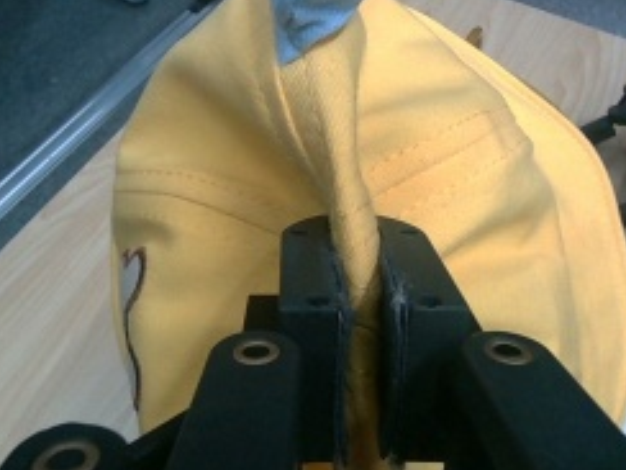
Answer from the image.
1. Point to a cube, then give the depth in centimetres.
There isn't a cube in this view.
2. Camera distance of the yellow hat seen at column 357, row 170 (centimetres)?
Its depth is about 10 cm.
